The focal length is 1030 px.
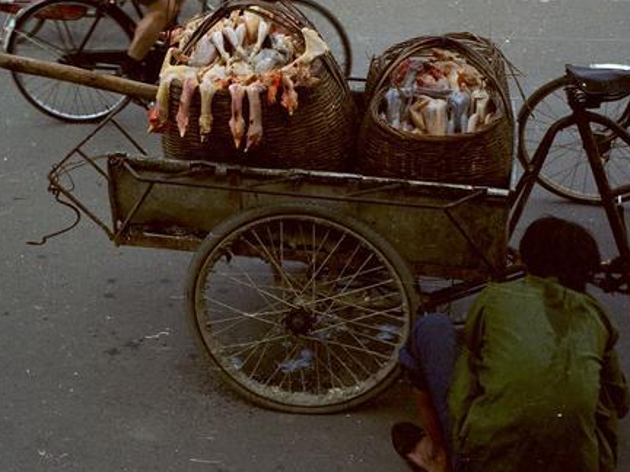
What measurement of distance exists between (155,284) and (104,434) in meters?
1.07

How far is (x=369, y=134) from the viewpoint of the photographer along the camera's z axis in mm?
3661

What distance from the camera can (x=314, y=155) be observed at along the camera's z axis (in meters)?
3.71

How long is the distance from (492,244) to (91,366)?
5.56 ft

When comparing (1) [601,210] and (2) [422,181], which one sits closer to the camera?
(2) [422,181]

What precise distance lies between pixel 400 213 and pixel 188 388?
1119mm

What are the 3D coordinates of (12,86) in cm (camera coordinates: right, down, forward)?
(-204, -101, 697)

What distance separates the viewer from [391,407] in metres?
3.85

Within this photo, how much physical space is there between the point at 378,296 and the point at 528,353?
0.87m

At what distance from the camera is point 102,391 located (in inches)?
157

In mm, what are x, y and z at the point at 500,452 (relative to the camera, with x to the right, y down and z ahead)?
(550, 641, 3032)

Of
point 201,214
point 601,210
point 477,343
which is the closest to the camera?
point 477,343

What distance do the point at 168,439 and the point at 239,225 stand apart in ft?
2.71

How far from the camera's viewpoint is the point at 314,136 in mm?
3686

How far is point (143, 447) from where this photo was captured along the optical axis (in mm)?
3668

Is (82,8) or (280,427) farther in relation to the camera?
(82,8)

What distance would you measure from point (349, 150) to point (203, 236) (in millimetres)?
630

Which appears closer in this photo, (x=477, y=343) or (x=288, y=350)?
(x=477, y=343)

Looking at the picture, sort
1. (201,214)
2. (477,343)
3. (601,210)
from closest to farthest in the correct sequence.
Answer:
(477,343), (201,214), (601,210)

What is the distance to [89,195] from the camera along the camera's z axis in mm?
5490

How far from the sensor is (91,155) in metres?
5.96

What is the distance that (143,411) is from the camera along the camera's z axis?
386cm

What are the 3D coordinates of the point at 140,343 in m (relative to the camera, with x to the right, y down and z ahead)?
(-0.72, 0.44, 4.27)
